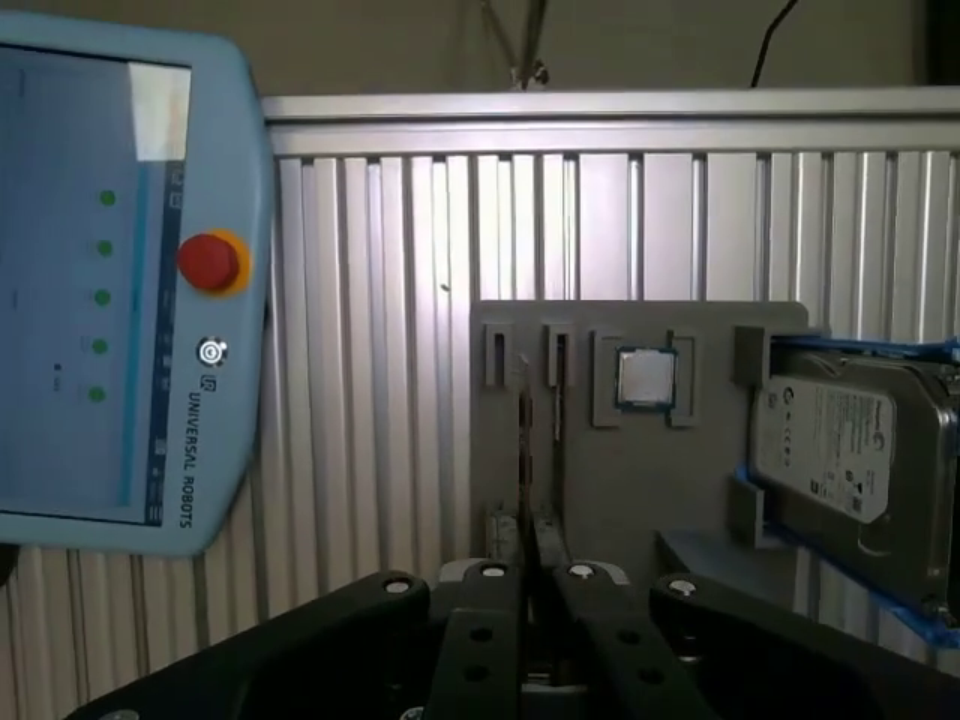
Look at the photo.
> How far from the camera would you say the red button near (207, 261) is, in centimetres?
About 30.7 cm
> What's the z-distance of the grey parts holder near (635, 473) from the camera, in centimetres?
About 36.6 cm
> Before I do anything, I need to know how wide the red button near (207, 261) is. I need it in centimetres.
About 3.0 cm
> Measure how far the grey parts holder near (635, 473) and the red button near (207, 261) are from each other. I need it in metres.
About 0.273 m
